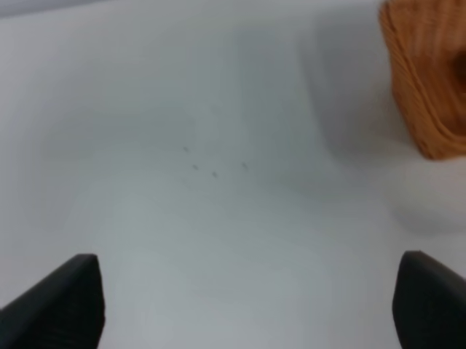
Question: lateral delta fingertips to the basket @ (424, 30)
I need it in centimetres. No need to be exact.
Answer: 19 cm to the right or so.

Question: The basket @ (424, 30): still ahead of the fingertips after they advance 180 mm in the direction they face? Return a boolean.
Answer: true

